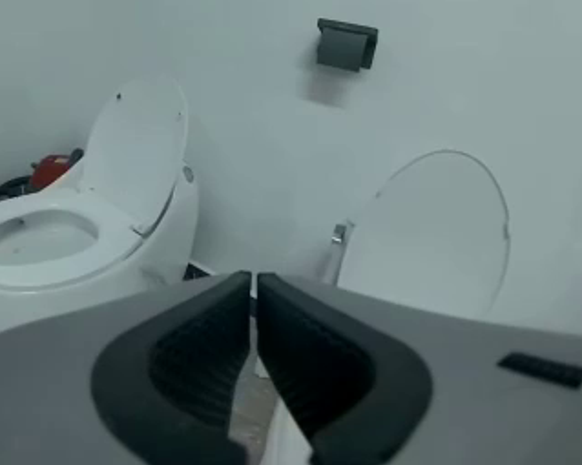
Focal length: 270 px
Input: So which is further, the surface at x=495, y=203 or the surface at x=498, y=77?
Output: The more distant is the surface at x=498, y=77.
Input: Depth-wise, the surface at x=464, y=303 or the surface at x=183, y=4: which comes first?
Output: The surface at x=464, y=303 is closer to the camera.
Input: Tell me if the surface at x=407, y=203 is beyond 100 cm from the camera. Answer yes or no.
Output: No
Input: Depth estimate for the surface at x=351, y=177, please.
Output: The camera is 86.7 cm from the surface at x=351, y=177.
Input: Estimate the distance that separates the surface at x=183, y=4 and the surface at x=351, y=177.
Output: roughly 93.3 cm
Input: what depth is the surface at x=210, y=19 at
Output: 77.1 cm.
